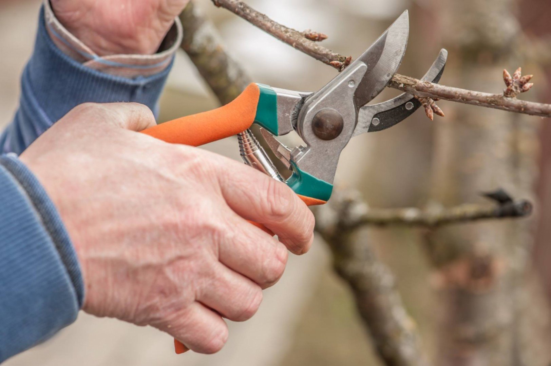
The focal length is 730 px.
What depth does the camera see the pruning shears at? 14.5 inches
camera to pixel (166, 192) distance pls 12.7 inches
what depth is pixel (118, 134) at 13.0 inches
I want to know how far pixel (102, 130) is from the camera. 13.0 inches
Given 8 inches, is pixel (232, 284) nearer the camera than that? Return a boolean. false
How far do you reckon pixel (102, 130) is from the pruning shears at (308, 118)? 4.0 inches
